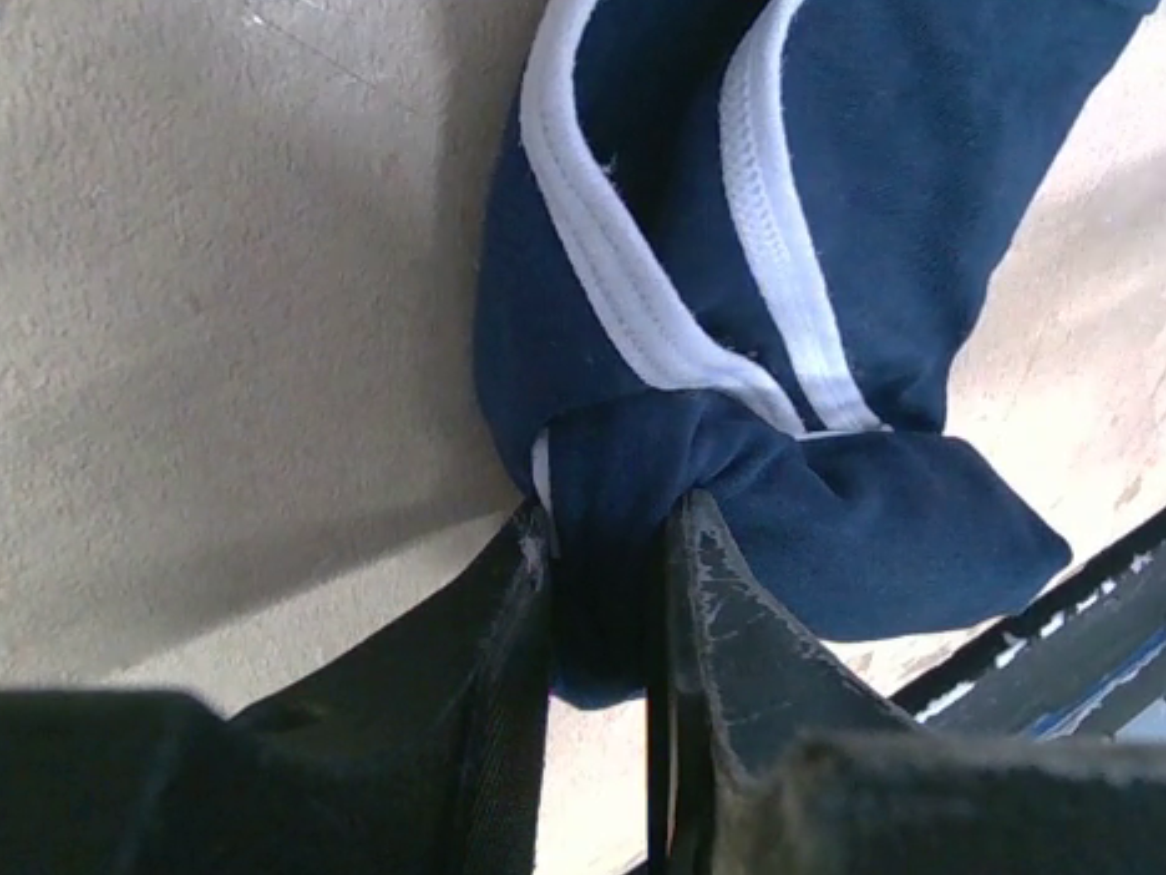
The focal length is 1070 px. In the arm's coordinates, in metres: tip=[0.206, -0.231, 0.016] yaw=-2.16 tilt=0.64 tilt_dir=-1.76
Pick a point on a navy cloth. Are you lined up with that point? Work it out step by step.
Navy cloth: pixel (957, 36)
Spot straight below the gripper: (579, 459)
Gap right in the image ≈ 0.050 m
Gap up in the image ≈ 0.059 m
Image right, in the arm's axes = (cos(yaw), sin(yaw)) = (cos(-2.16), sin(-2.16)) = (-0.556, -0.831)
Image up, in the arm's axes = (-sin(yaw), cos(yaw)) = (0.831, -0.556)
Move = gap right · image right + gap up · image up = 0.050 · (-0.556, -0.831) + 0.059 · (0.831, -0.556) = (0.021, -0.074) m
Target = tip + move = (0.206, -0.231) + (0.021, -0.074) = (0.227, -0.305) m
Distance to move = √(0.021² + (-0.074)²) = 0.077 m
Lined up (within 0.02 m)? 0.077 ≥ 0.02, so no
